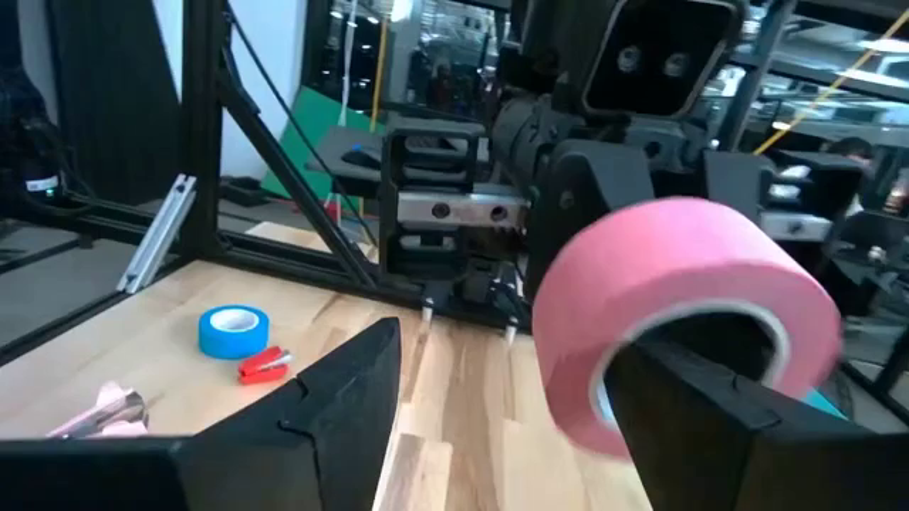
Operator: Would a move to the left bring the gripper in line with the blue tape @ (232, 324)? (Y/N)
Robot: Y
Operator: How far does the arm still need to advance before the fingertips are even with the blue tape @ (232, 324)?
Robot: Roughly 29.0 centimetres
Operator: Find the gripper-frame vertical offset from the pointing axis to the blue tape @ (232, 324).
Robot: 15.9 centimetres down
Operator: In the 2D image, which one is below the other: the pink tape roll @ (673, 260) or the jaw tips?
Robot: The jaw tips
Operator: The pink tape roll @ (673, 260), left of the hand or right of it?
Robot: Right
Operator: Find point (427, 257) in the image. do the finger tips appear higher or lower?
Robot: Lower
